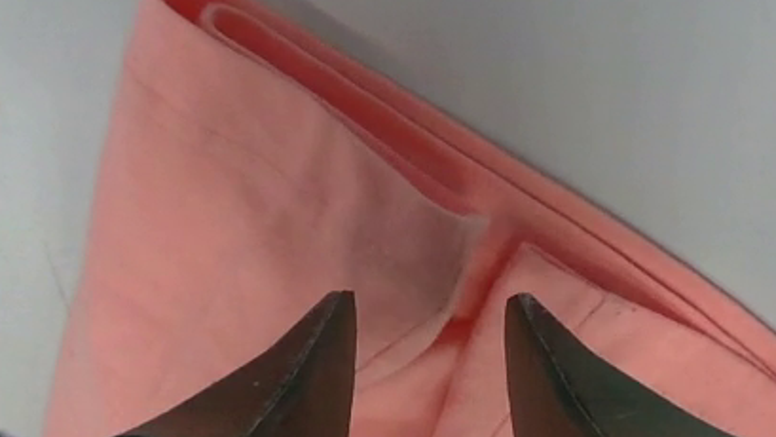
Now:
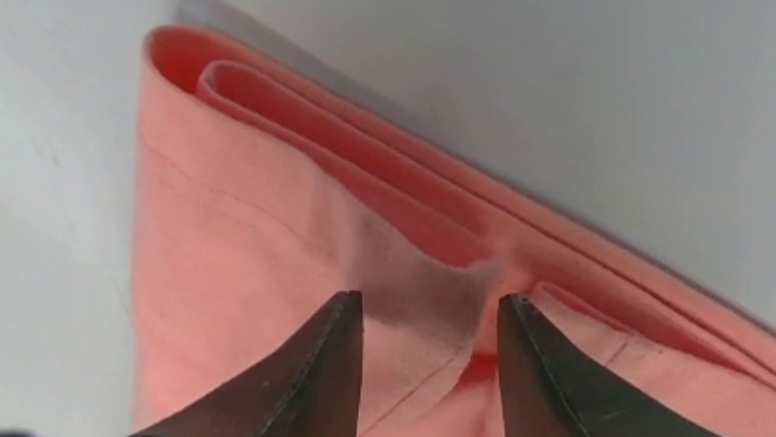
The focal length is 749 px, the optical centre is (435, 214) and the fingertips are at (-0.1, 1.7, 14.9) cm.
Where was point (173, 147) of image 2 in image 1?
[168, 82]
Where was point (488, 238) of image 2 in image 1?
[473, 196]
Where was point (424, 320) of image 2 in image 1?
[405, 280]
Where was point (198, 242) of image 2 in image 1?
[177, 186]
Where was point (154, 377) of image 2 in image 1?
[101, 333]
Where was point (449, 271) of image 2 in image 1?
[439, 231]
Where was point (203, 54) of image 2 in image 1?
out of view
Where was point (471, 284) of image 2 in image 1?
[455, 245]
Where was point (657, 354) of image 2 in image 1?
[630, 312]
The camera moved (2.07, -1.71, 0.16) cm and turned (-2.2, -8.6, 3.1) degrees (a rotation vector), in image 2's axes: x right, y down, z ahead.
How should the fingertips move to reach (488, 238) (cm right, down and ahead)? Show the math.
Match in image 1: (473, 196)
Lens distortion: small
Corrected for the turn = (473, 196) rotated by (2.2, 8.6, -3.1) degrees = (586, 161)
Shift in x = 586 − 488 = 98 px
Pixels from centre = 586 − 435 = 151 px
Depth = (focal length × move right − pixels from centre × move ahead) / shift = (749 × 2.07 − 151 × 0.16) / 98 = (1550.43 − 24.16) / 98 = 1526.27 / 98 = 15.6 cm
Right of the camera = (x − centre x) × depth / focal length = (488 − 435) × 15.6 / 749 = 1.1 cm
Down from the camera = (y − centre y) × depth / focal length = (238 − 214) × 15.6 / 749 = 0.5 cm
Offset = (right, down, depth) − fingertips = (1.1, 0.5, 15.6) − (-0.1, 1.7, 14.9) = (1.2, -1.2, 0.7) cm
If I closed now, would that point be between the fingertips? maybe
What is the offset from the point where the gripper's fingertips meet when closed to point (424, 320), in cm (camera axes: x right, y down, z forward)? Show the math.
Match in image 1: (405, 280)
Lens distortion: small
Corrected for the turn = (405, 280) rotated by (2.2, 8.6, -3.1) degrees = (521, 250)
Shift in x = 521 − 424 = 97 px
Pixels from centre = 521 − 435 = 86 px
Depth = (focal length × move right − pixels from centre × move ahead) / shift = (749 × 2.07 − 86 × 0.16) / 97 = (1550.43 − 13.76) / 97 = 1536.67 / 97 = 15.8 cm
Right of the camera = (x − centre x) × depth / focal length = (424 − 435) × 15.8 / 749 = -0.2 cm
Down from the camera = (y − centre y) × depth / focal length = (320 − 214) × 15.8 / 749 = 2.2 cm
Offset = (right, down, depth) − fingertips = (-0.2, 2.2, 15.8) − (-0.1, 1.7, 14.9) = (-0.1, 0.5, 0.9) cm
If I closed now, would that point be between the fingertips? maybe
